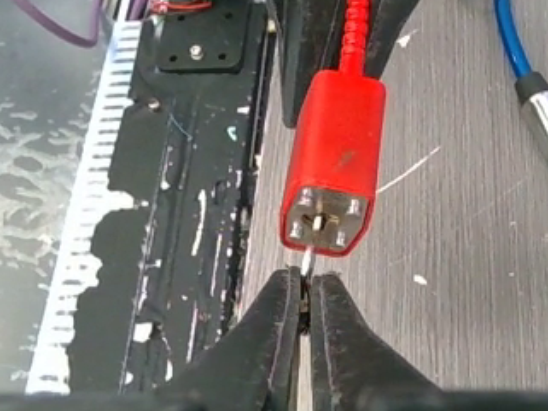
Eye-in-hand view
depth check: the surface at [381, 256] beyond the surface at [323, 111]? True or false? True.
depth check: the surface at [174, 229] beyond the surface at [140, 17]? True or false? False.
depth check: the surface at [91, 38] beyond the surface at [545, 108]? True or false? True.
